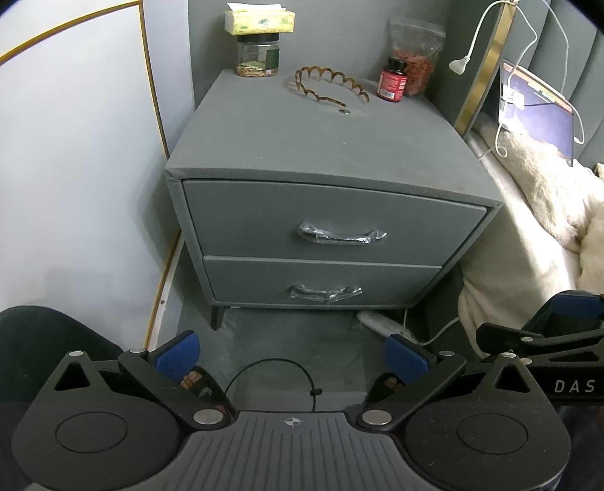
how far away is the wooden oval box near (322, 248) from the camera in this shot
No wooden oval box in view
Where in the image can you see the red-labelled black-capped pill bottle?
(392, 84)
Distance of the surface at (150, 265) relative to the surface at (213, 353)?
274 mm
The surface at (334, 49) is how far from the camera?
576 mm
Locate a black lid and estimate the distance from the camera (millimetres).
(258, 37), 490 mm
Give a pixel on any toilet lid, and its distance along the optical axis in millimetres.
Not in frame
